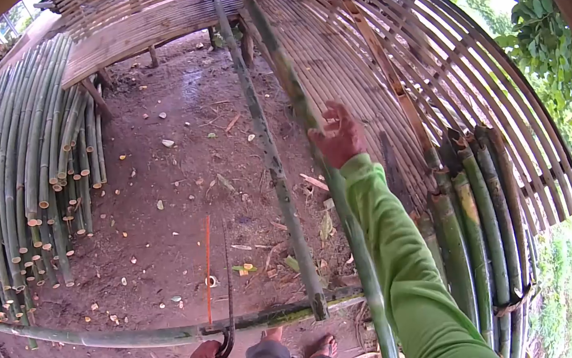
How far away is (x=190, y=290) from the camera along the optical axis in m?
1.116

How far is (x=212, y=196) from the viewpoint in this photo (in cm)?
134.8

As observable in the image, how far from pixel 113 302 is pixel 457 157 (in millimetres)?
1697

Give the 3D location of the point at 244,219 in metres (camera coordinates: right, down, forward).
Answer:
(-0.226, 0.220, 1.314)

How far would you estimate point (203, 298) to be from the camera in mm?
1112

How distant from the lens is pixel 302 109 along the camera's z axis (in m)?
0.683

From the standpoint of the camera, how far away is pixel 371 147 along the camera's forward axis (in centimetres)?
90.1

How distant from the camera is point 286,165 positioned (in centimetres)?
146.6

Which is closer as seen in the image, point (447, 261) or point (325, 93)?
point (447, 261)

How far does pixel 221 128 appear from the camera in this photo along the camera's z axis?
153.9cm

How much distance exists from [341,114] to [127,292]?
1.337 meters

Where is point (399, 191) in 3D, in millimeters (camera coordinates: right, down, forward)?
(415, 37, 830)

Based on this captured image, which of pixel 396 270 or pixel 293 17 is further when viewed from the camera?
pixel 293 17

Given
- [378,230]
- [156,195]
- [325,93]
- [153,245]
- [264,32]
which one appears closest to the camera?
[378,230]

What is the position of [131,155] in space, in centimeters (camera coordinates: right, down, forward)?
(-100.6, -17.4, 138.6)

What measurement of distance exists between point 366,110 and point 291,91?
0.424m

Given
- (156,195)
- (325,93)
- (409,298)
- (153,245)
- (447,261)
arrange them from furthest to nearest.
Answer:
1. (156,195)
2. (153,245)
3. (325,93)
4. (447,261)
5. (409,298)

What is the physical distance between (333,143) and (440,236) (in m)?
0.543

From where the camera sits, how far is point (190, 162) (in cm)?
142.2

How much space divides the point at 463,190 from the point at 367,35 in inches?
30.58

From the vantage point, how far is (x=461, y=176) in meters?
0.582

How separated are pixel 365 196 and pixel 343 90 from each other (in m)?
0.778

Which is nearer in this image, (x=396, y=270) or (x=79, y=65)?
(x=396, y=270)
